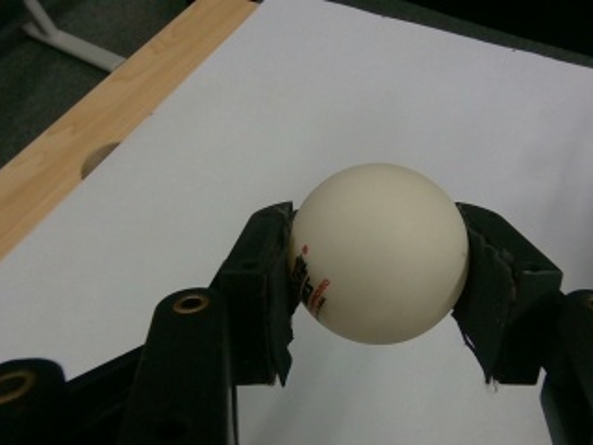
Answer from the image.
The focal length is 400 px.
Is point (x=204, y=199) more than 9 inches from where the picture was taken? Yes
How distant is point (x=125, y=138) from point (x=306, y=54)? About 7.0 inches
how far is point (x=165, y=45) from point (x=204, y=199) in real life About 9.0 inches
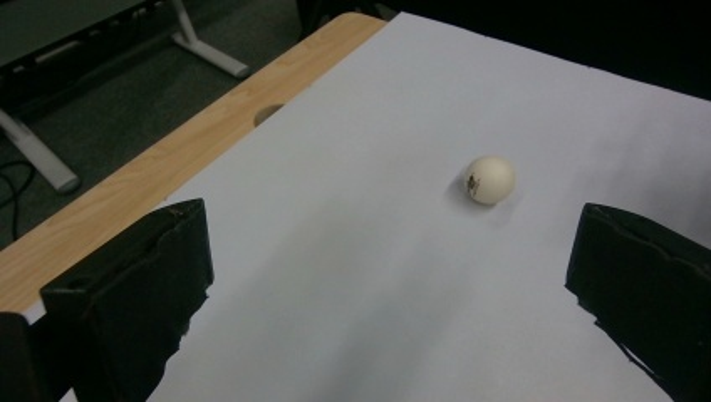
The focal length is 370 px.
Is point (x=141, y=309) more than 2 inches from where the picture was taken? Yes
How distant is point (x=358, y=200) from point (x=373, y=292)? About 3.4 inches
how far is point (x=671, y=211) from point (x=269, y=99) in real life About 16.4 inches
